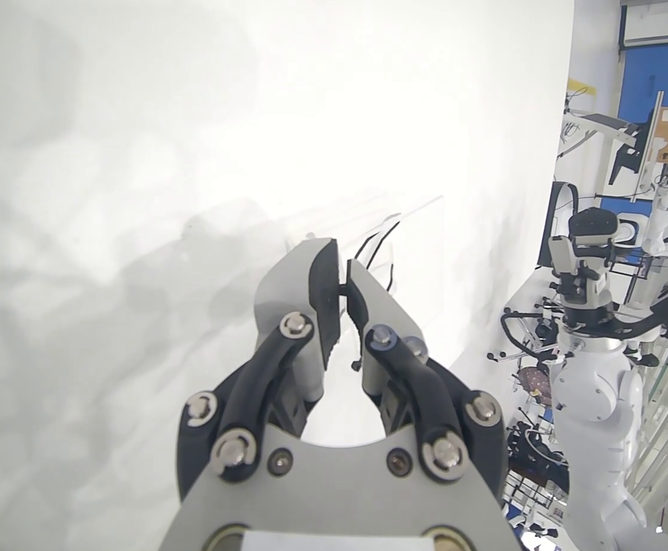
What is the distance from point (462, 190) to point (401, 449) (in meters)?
0.277

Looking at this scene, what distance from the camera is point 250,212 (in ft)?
0.457

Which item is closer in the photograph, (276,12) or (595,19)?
(276,12)

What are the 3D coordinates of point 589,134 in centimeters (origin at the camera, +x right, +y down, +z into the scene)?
(230.8, -127.3, 231.1)

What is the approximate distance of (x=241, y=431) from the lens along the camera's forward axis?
6.3 cm

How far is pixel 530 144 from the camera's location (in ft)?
1.256

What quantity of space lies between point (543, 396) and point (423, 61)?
10.465 feet

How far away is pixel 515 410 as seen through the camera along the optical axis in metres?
4.051

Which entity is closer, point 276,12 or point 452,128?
point 276,12

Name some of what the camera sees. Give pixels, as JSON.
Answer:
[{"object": "thin black plastic zip tie", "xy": [389, 233]}]

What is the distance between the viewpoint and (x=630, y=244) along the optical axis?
1933 millimetres

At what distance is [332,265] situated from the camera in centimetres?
12.3

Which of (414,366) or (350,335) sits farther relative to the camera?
(350,335)

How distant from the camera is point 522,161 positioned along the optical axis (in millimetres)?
376

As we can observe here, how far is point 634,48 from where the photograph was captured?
3.397 metres

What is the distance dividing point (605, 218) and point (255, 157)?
44.7 cm

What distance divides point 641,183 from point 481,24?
202.9 centimetres

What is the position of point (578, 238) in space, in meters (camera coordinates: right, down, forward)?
(0.330, -0.049, 0.360)
